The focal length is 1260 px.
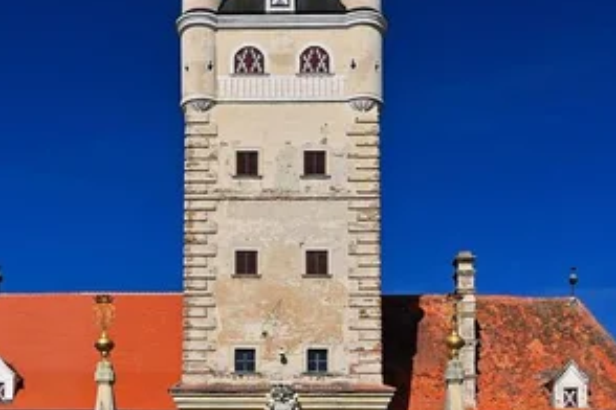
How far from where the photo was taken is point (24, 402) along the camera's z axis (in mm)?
37273

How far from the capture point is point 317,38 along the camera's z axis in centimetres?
3679

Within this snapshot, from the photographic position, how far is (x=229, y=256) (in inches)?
1408

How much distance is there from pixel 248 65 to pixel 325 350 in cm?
852

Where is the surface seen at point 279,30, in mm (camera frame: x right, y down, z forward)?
(-823, -5054, 36756)

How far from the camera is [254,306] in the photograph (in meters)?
35.5

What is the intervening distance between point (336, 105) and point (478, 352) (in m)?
9.13

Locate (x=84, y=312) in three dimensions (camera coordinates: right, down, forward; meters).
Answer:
(-7.29, 3.52, 40.90)

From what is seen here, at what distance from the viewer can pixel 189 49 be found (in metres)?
36.7

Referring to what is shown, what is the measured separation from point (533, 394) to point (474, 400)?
183 cm

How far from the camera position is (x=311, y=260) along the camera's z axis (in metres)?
35.7

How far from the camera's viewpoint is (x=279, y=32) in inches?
1448

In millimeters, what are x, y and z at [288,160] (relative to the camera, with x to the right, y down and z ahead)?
(-573, -1287, 36212)

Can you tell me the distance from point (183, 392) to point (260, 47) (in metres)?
10.2

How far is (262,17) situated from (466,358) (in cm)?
1184

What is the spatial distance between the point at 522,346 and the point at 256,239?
964 cm

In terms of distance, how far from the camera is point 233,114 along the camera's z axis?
120ft

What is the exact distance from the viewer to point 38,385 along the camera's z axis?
3796 centimetres
